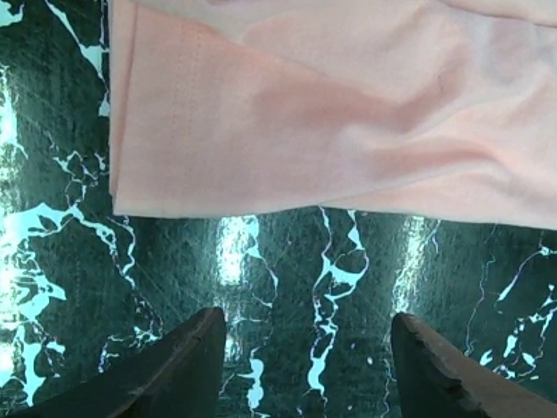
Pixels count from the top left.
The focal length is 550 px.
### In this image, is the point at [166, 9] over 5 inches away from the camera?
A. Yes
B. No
A. Yes

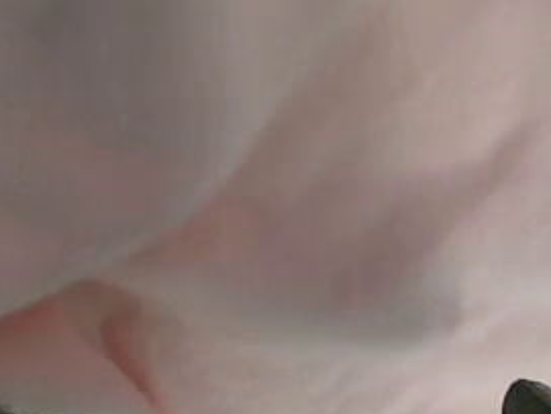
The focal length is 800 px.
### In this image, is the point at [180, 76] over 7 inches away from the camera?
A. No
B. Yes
A. No

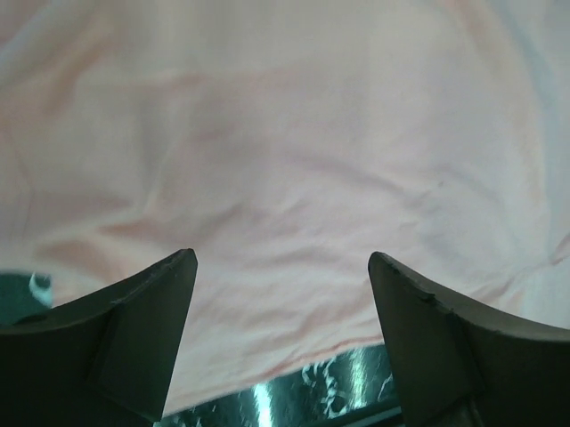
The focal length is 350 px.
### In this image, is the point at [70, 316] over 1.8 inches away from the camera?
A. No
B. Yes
B. Yes

